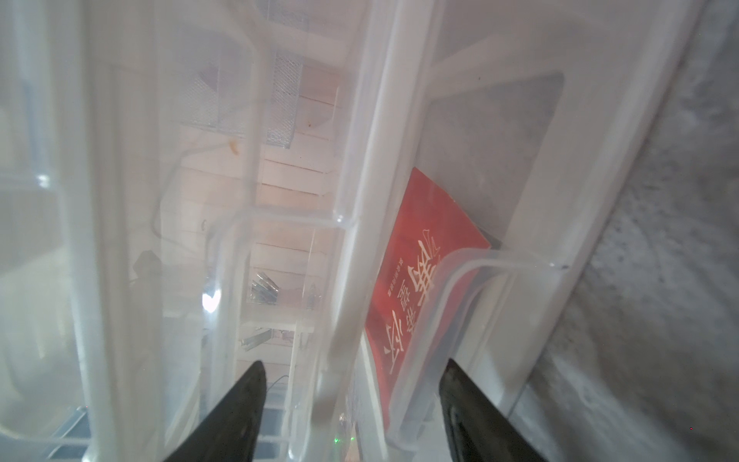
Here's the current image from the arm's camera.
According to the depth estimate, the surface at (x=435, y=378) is 9.6 cm from the camera.
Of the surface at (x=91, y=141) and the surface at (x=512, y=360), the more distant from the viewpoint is the surface at (x=512, y=360).
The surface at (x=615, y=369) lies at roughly 6.8 cm from the camera.
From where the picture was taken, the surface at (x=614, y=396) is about 6.7 cm away.
